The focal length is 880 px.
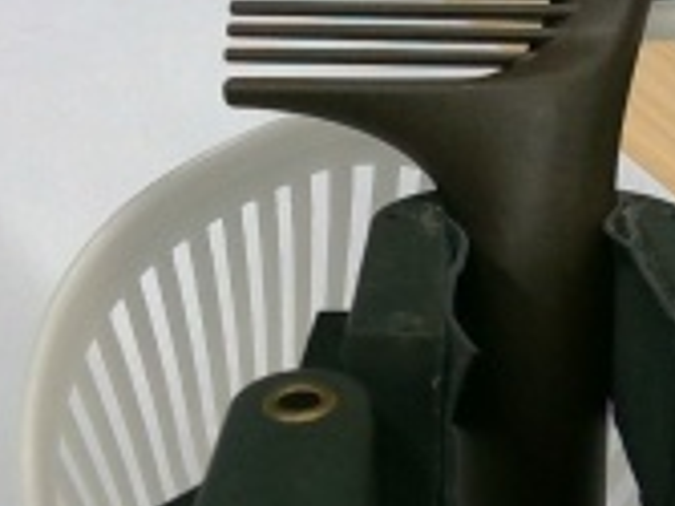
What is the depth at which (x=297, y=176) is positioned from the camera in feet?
0.46

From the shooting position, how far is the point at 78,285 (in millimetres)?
123

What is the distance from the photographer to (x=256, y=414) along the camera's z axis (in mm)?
69

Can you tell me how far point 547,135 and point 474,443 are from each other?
0.107 ft

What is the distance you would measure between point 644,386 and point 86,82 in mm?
240

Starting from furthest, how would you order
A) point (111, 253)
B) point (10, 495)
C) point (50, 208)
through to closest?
point (50, 208) > point (10, 495) > point (111, 253)

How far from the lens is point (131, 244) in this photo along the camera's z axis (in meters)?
0.13

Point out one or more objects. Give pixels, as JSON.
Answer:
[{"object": "white slatted basket", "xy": [147, 317]}]

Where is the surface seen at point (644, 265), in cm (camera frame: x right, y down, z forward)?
(2.9, 0.1, 8.1)

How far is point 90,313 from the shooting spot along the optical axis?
12.5cm

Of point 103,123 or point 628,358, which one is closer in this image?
point 628,358

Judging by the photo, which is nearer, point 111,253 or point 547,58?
point 547,58

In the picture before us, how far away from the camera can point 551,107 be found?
0.279ft

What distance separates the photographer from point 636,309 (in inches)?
3.24

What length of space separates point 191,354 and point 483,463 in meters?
0.07

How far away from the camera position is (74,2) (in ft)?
1.01

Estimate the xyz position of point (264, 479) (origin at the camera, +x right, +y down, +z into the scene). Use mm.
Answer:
(-5, 16, 62)
